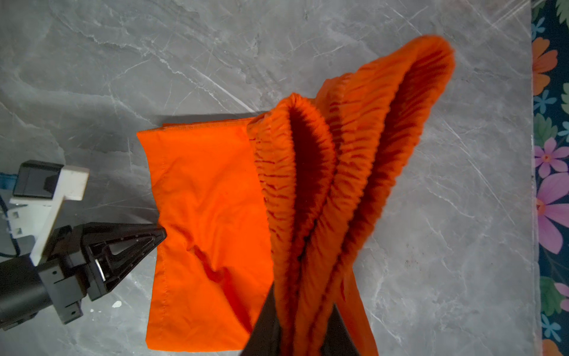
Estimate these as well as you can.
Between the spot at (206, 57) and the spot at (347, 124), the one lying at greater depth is the spot at (206, 57).
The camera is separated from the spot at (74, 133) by 0.297m.
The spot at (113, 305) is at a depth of 0.285m.
